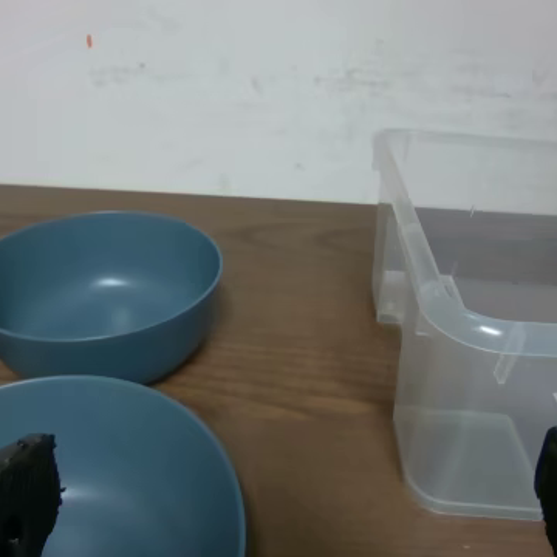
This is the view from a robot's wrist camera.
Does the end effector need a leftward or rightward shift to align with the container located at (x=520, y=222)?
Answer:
Right.
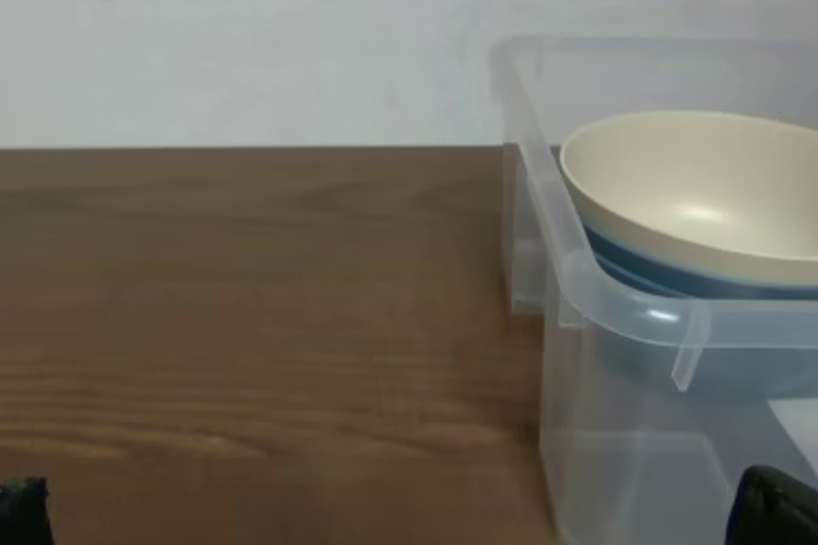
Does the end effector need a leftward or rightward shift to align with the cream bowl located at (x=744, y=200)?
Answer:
Right.
